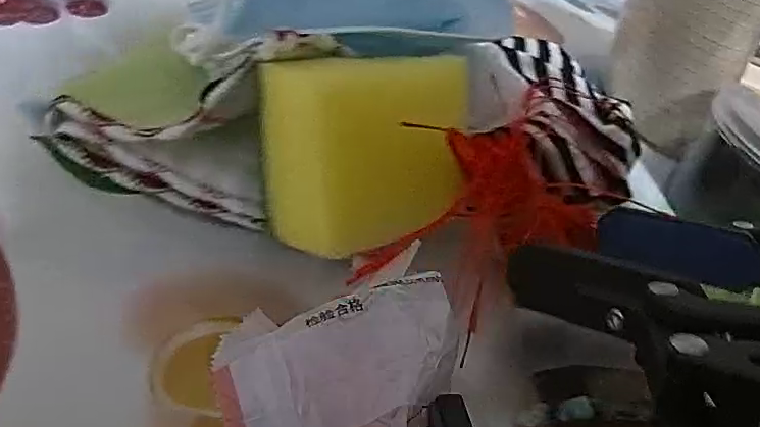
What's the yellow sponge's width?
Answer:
It's about 5.1 centimeters across.
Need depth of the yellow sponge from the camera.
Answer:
The yellow sponge sits about 15.3 centimeters away.
